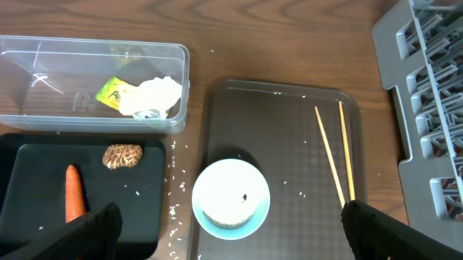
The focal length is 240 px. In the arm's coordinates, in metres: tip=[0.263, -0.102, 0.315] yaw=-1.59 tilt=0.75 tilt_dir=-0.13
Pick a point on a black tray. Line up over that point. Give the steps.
Black tray: pixel (37, 156)
Where the gripper would land: (213, 204)
Error right in the image: about -0.301 m
Error up in the image: about 0.074 m
Image right, in the arm's axes = (cos(yaw), sin(yaw)) = (cos(-1.59), sin(-1.59)) = (-0.019, -1.000)
Image up, in the arm's axes = (-sin(yaw), cos(yaw)) = (1.000, -0.019)
Move = error right * image right + error up * image up = -0.301 * (-0.019, -1.000) + 0.074 * (1.000, -0.019) = (0.080, 0.300) m
Target = tip + move = (0.263, -0.102) + (0.080, 0.300) = (0.343, 0.198) m
Length of the move = sqrt(0.080^2 + 0.300^2) = 0.310 m
Lined up to begin with (within 0.02 m)? 0.310 >= 0.02, so no
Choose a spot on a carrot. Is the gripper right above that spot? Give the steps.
Carrot: pixel (74, 196)
Where the gripper would land: (213, 204)
Error right in the image: about -0.219 m
Error up in the image: about 0.010 m
Image right, in the arm's axes = (cos(yaw), sin(yaw)) = (cos(-1.59), sin(-1.59)) = (-0.019, -1.000)
Image up, in the arm's axes = (-sin(yaw), cos(yaw)) = (1.000, -0.019)
Move = error right * image right + error up * image up = -0.219 * (-0.019, -1.000) + 0.010 * (1.000, -0.019) = (0.014, 0.219) m
Target = tip + move = (0.263, -0.102) + (0.014, 0.219) = (0.277, 0.117) m
Length of the move = sqrt(0.014^2 + 0.219^2) = 0.219 m
Lined up (within 0.02 m)? 0.219 >= 0.02, so no
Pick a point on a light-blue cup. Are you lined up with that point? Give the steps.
Light-blue cup: pixel (228, 166)
Where the gripper would land: (213, 204)
Error right in the image: about 0.022 m
Error up in the image: about 0.058 m
Image right, in the arm's axes = (cos(yaw), sin(yaw)) = (cos(-1.59), sin(-1.59)) = (-0.019, -1.000)
Image up, in the arm's axes = (-sin(yaw), cos(yaw)) = (1.000, -0.019)
Move = error right * image right + error up * image up = 0.022 * (-0.019, -1.000) + 0.058 * (1.000, -0.019) = (0.058, -0.023) m
Target = tip + move = (0.263, -0.102) + (0.058, -0.023) = (0.321, -0.125) m
Length of the move = sqrt(0.058^2 + (-0.023)^2) = 0.062 m
Lined up (within 0.02 m)? 0.062 >= 0.02, so no
